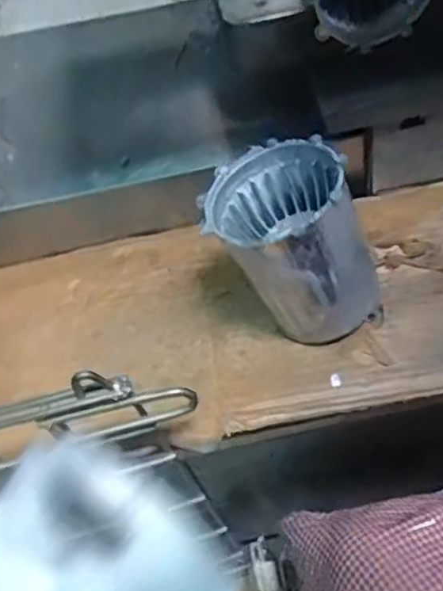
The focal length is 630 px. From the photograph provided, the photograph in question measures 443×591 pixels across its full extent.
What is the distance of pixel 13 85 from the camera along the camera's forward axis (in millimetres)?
630

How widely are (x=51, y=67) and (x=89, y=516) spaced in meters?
0.469

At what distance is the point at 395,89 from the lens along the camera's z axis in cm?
49.7

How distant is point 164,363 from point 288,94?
0.802 ft

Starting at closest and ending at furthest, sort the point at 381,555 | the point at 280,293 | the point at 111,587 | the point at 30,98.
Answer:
the point at 111,587 < the point at 280,293 < the point at 381,555 < the point at 30,98

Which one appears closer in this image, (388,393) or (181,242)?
(388,393)

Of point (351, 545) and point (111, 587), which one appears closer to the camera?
point (111, 587)

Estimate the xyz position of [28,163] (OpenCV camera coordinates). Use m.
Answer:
(-0.160, -0.107, 0.576)

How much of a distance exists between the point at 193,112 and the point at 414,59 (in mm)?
195

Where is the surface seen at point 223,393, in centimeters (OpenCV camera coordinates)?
(0.2, 7.2, 45.3)

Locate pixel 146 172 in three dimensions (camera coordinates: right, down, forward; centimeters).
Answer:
(-6.0, -9.9, 55.2)

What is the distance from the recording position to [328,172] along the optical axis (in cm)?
43.0

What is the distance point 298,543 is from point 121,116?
0.458m

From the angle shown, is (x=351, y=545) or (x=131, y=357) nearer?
(x=131, y=357)

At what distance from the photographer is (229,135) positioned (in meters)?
0.550

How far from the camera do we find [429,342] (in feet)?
1.469

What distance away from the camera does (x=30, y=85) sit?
620 millimetres

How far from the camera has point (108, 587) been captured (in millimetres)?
273

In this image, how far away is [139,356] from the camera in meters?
0.498

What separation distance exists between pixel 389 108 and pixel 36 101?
31.1 centimetres

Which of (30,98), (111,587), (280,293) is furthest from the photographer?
(30,98)

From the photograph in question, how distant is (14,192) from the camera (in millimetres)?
565

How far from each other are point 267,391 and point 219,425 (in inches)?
1.65
